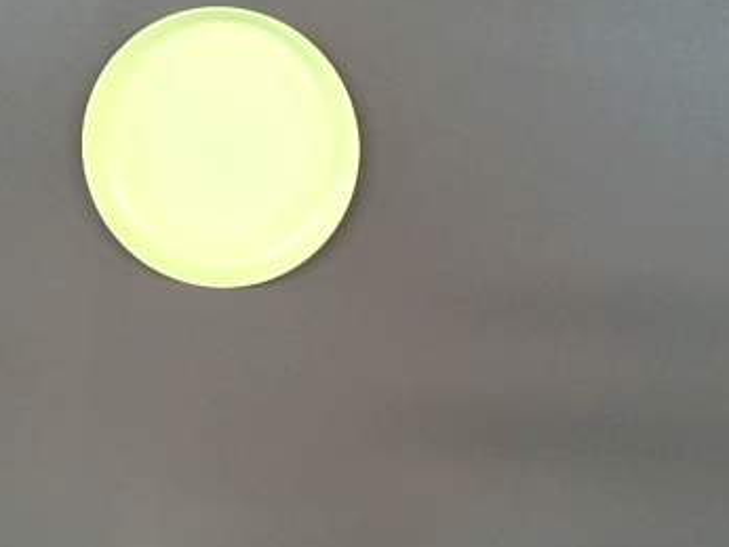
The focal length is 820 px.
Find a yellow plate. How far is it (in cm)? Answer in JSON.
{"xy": [218, 137], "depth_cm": 55.8}
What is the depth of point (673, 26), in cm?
53.3
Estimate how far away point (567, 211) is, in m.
0.573
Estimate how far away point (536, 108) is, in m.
0.552
